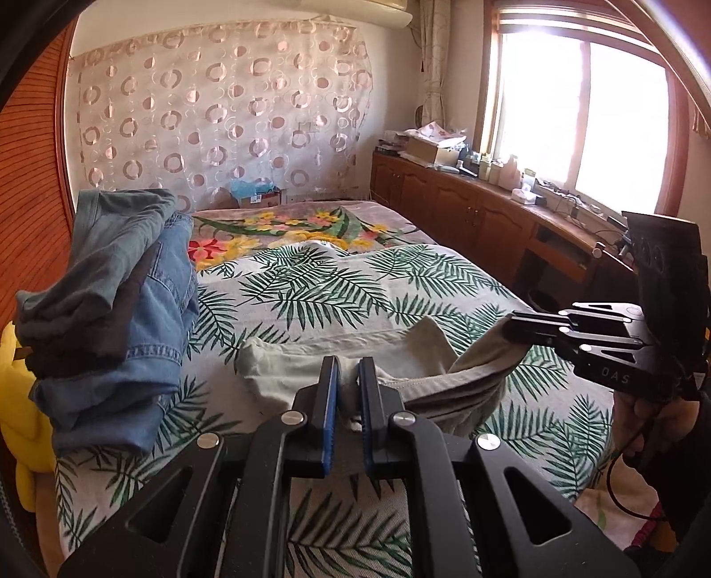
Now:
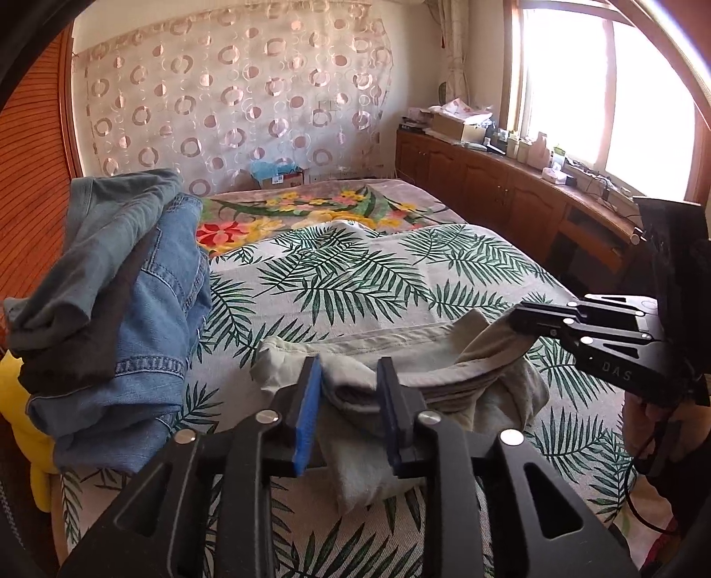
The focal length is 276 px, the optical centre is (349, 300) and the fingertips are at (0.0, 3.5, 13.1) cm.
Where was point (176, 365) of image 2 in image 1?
[176, 354]
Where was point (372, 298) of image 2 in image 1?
[338, 308]
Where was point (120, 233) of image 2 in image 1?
[135, 242]
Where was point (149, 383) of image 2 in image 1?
[154, 365]
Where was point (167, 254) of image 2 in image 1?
[167, 264]
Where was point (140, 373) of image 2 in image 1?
[147, 357]
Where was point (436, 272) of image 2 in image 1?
[397, 287]
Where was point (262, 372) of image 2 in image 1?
[245, 363]
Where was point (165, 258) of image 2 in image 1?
[165, 266]
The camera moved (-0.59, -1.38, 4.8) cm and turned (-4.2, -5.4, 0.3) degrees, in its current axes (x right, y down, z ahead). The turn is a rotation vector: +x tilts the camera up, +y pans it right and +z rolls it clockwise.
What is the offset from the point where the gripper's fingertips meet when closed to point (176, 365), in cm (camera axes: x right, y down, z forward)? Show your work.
Match in image 1: (176, 354)
Lens distortion: too large to triangulate
Depth by eye ≈ 15.4 cm
Right of the camera ≈ -11.5 cm
Down from the camera ≈ 4.3 cm
From the fingertips = (right, down, depth) - fingertips = (-11.5, 4.3, 15.4) - (0.0, 3.5, 13.1) = (-11.5, 0.8, 2.3) cm
Would the fingertips close on that exact spot? no
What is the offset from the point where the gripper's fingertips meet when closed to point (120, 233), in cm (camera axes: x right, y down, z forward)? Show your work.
Match in image 1: (135, 242)
Lens distortion: too large to triangulate
Depth by eye ≈ 12.7 cm
Right of the camera ≈ -14.6 cm
Down from the camera ≈ -4.3 cm
From the fingertips = (right, down, depth) - fingertips = (-14.6, -4.3, 12.7) - (0.0, 3.5, 13.1) = (-14.6, -7.8, -0.4) cm
Would the fingertips close on that exact spot? no
